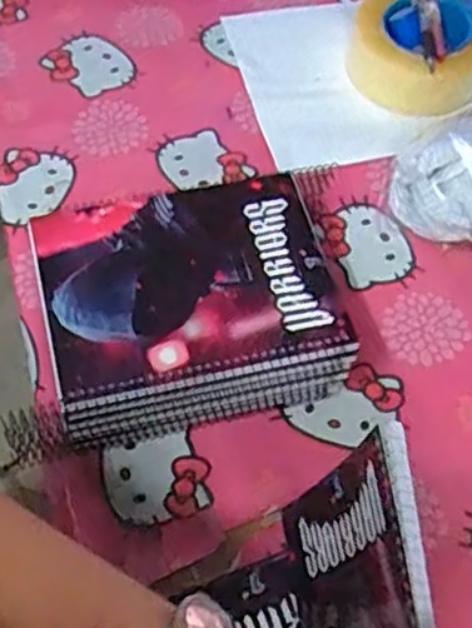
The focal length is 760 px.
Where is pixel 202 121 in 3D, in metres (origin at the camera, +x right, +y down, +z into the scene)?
(-0.031, -0.176, 0.690)

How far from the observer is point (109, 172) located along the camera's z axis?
2.145ft

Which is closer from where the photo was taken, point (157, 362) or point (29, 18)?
point (157, 362)

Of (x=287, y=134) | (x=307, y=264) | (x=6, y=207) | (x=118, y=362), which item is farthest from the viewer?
(x=287, y=134)

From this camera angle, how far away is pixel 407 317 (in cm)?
61.4

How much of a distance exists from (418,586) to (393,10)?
1.812ft

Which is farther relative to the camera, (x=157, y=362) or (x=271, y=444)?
(x=271, y=444)

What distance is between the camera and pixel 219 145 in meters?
0.69

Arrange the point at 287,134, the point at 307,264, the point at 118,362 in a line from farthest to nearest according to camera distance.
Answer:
the point at 287,134 → the point at 307,264 → the point at 118,362

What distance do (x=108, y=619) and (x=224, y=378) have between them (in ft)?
0.75

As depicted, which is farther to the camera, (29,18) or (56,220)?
(29,18)

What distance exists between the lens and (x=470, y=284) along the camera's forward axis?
2.061ft

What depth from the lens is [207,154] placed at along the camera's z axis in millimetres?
677

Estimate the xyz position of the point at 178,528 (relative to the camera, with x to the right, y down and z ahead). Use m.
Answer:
(-0.039, 0.142, 0.510)

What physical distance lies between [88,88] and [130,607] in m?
0.52

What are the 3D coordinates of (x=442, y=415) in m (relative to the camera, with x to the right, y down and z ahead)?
(0.149, 0.074, 0.573)

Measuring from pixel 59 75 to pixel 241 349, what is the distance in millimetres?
358

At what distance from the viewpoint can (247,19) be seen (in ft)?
2.53

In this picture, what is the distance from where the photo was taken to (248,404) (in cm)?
54.2

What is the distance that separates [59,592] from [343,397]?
0.31 meters

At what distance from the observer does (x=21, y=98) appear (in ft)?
2.27

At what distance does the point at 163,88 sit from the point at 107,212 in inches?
8.40

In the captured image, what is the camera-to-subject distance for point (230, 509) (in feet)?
1.71
